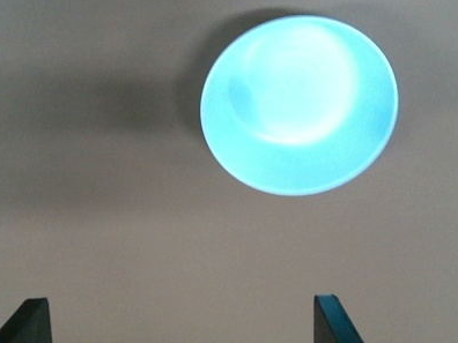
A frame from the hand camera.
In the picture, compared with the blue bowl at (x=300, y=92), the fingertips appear lower.
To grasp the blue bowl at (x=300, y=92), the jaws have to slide right.
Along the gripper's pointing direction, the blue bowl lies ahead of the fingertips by 15.3cm.
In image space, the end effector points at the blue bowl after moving up.
